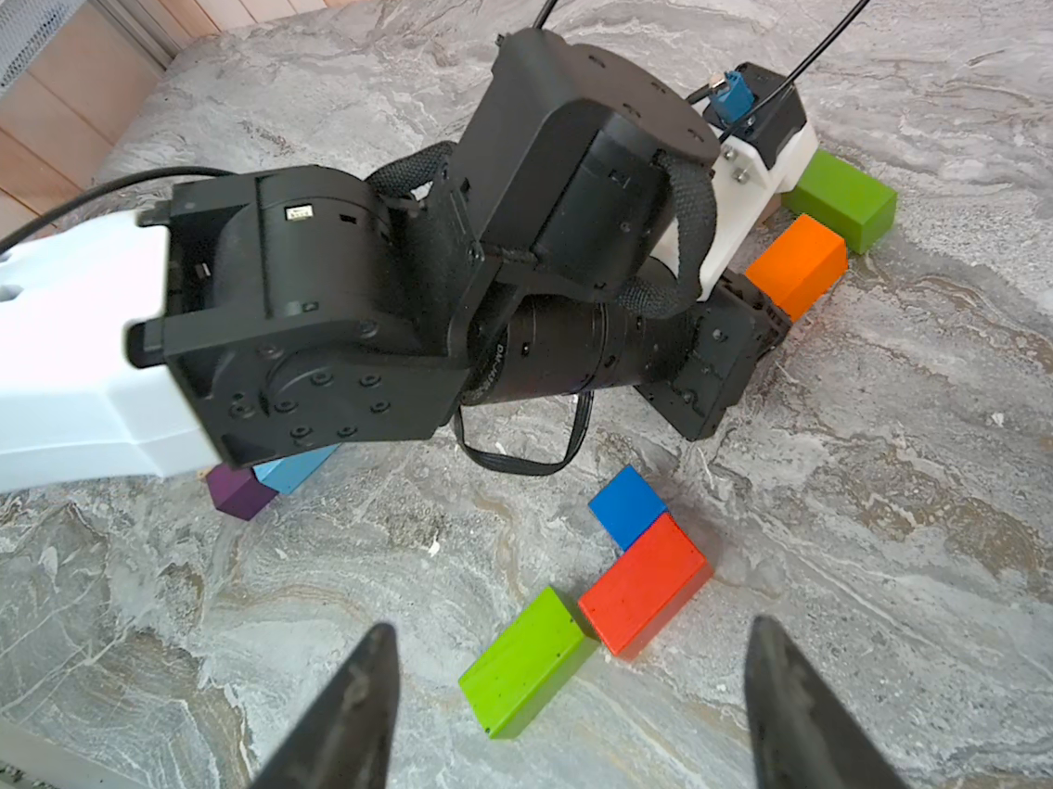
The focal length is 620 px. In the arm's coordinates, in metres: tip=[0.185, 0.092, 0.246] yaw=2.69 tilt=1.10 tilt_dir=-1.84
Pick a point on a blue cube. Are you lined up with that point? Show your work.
Blue cube: pixel (627, 505)
Spot straight below the gripper: (755, 729)
Offset right in the image ≈ -0.046 m
Offset up in the image ≈ 0.089 m
Image right, in the arm's axes = (cos(yaw), sin(yaw)) = (cos(2.69), sin(2.69)) = (-0.900, 0.436)
Image up, in the arm's axes = (-sin(yaw), cos(yaw)) = (-0.436, -0.900)
Move = offset right × image right + offset up × image up = -0.046 × (-0.900, 0.436) + 0.089 × (-0.436, -0.900) = (0.003, -0.100) m
Goal = tip + move = (0.185, 0.092) + (0.003, -0.100) = (0.188, -0.008) m
Distance to move = √(0.003² + (-0.100)²) = 0.100 m
Lined up (within 0.02 m)? 0.100 ≥ 0.02, so no
